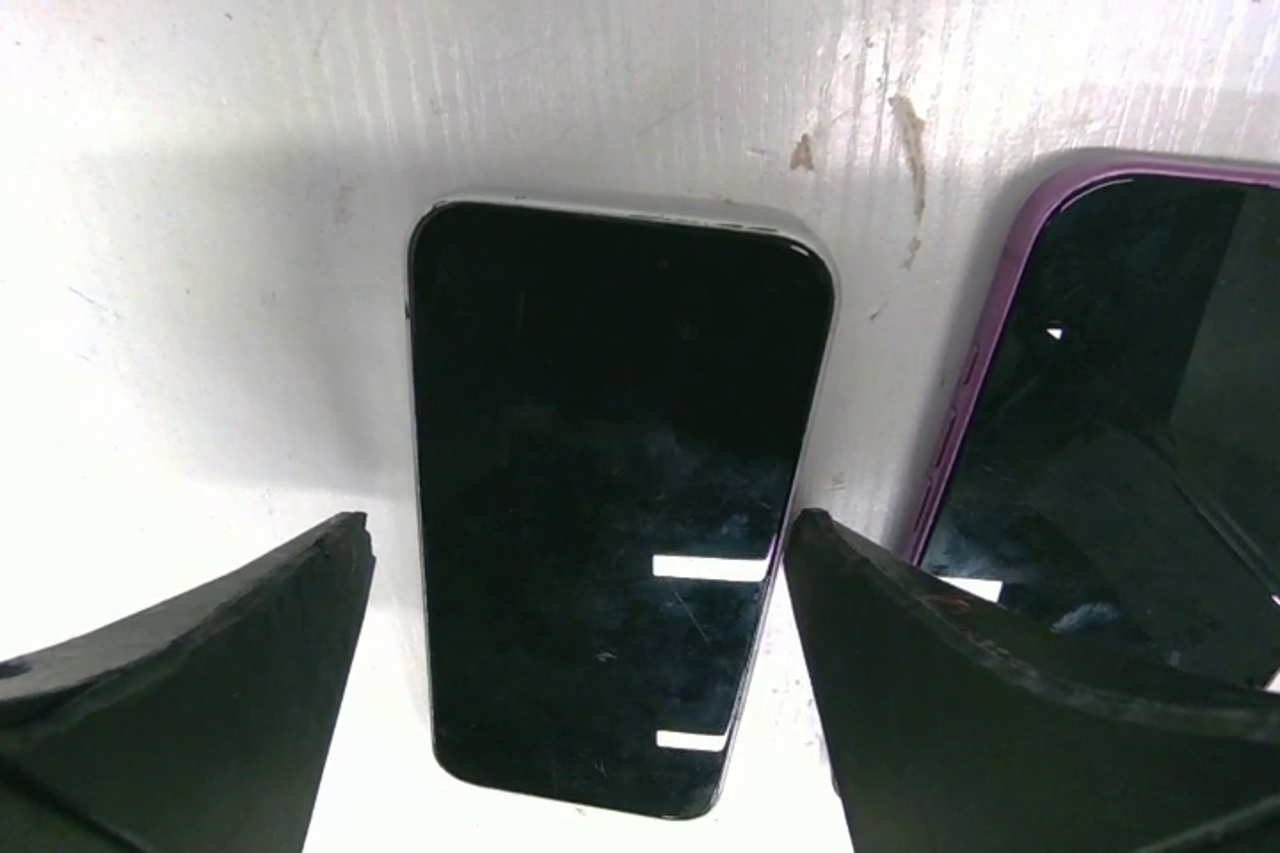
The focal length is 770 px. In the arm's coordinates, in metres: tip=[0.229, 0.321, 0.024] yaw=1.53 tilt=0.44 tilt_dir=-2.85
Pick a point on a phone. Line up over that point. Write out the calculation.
Phone: at (619, 320)
Going straight down, the gripper lands at: (587, 516)
Error right in the picture ≈ 0.006 m
Error up in the picture ≈ 0.041 m
Picture right, in the arm's axes = (cos(yaw), sin(yaw)) = (cos(1.53), sin(1.53)) = (0.041, 0.999)
Picture up, in the arm's axes = (-sin(yaw), cos(yaw)) = (-0.999, 0.041)
Move = error right × picture right + error up × picture up = 0.006 × (0.041, 0.999) + 0.041 × (-0.999, 0.041) = (-0.041, 0.008) m
New position = tip + move = (0.229, 0.321) + (-0.041, 0.008) = (0.188, 0.329) m
Distance to move = √((-0.041)² + 0.008²) = 0.042 m
Lined up before the move (within 0.02 m)? 0.042 ≥ 0.02, so no
